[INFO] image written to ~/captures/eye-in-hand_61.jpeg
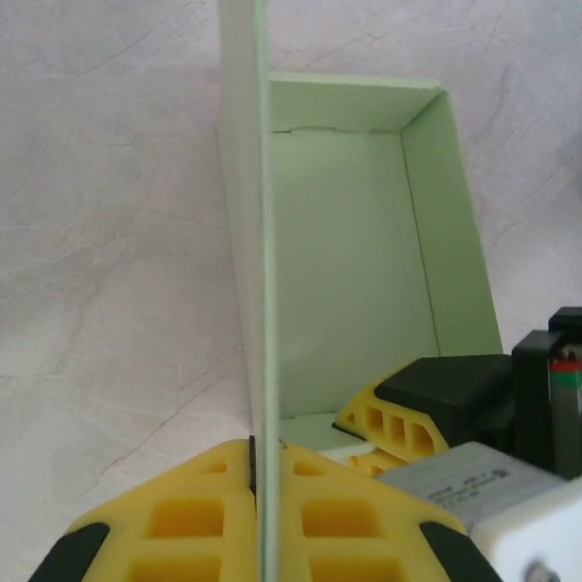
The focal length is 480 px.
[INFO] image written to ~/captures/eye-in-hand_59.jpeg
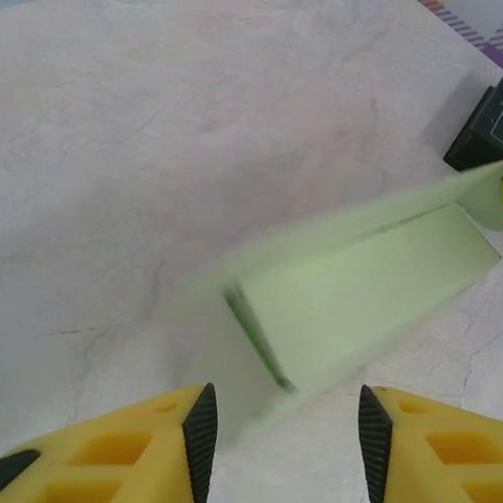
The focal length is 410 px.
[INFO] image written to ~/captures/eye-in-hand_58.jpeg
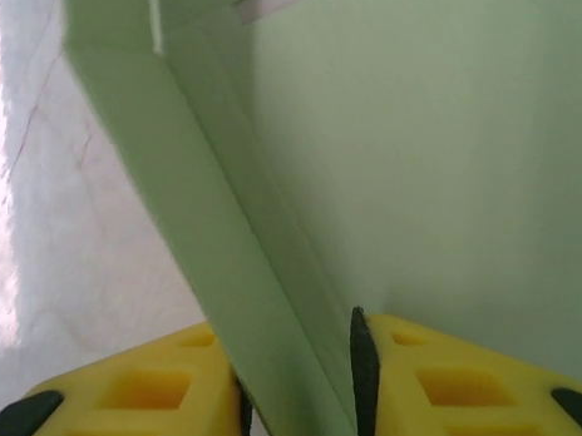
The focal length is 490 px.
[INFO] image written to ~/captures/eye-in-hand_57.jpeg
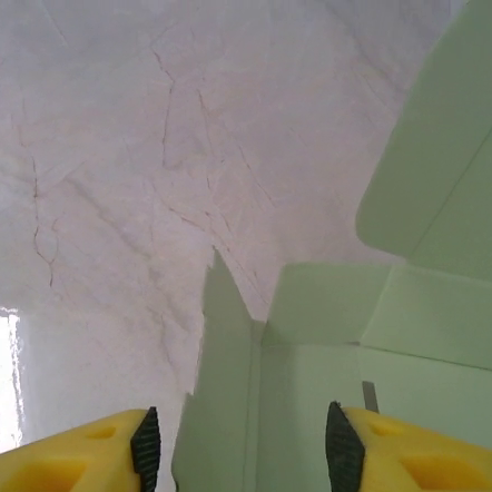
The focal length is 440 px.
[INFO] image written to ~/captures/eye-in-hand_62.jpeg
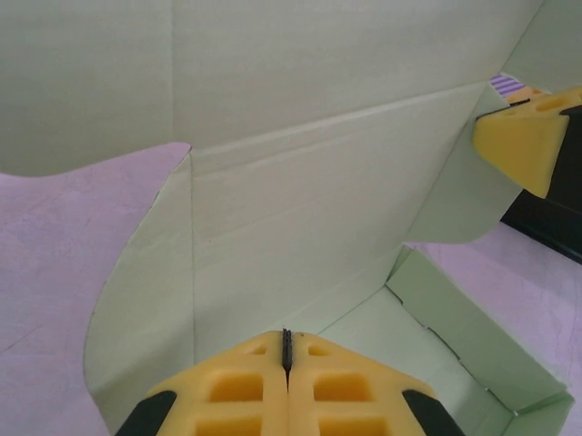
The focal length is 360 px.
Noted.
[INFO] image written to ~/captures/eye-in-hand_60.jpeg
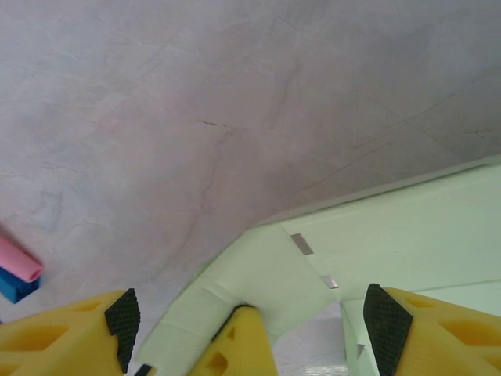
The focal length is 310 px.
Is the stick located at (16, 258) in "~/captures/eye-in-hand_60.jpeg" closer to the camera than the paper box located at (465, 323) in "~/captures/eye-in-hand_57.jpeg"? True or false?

false

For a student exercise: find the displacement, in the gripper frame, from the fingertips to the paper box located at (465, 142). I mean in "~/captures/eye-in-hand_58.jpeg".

right by 1.4 in, up by 1.1 in and forward by 1.1 in

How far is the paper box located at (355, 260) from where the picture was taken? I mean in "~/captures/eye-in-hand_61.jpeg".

roughly 9.2 in

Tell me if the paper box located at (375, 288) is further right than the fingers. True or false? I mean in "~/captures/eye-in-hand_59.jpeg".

true

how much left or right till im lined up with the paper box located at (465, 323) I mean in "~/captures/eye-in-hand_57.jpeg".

right by 3.3 in

